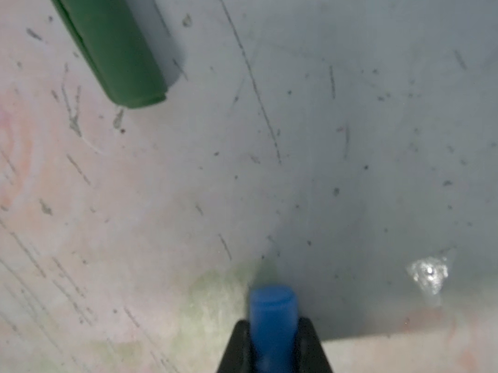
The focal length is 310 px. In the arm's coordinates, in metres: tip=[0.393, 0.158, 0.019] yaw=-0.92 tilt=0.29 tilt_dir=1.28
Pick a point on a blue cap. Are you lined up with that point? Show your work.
Blue cap: pixel (271, 301)
Going straight down, the gripper lands at: (266, 336)
Error right in the image ~ 0.003 m
Error up in the image ~ 0.015 m
Image right, in the arm's axes = (cos(yaw), sin(yaw)) = (cos(-0.92), sin(-0.92)) = (0.606, -0.796)
Image up, in the arm's axes = (-sin(yaw), cos(yaw)) = (0.796, 0.606)
Move = error right * image right + error up * image up = 0.003 * (0.606, -0.796) + 0.015 * (0.796, 0.606) = (0.014, 0.007) m
Goal = tip + move = (0.393, 0.158) + (0.014, 0.007) = (0.407, 0.165) m
Length of the move = sqrt(0.014**2 + 0.007**2) = 0.016 m
Lined up (within 0.02 m)? 0.016 < 0.02, so yes
